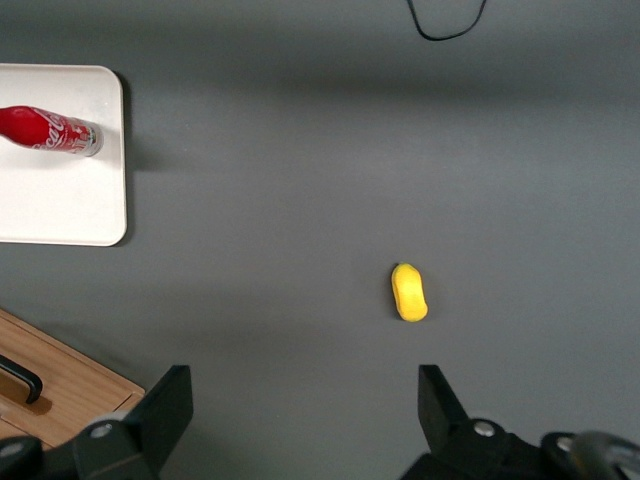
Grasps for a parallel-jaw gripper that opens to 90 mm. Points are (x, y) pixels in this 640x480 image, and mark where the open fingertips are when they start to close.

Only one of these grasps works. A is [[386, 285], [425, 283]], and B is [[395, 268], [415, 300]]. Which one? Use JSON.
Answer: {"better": "A", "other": "finger_hits_object"}

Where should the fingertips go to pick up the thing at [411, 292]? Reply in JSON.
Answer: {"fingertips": [[387, 295], [426, 287]]}

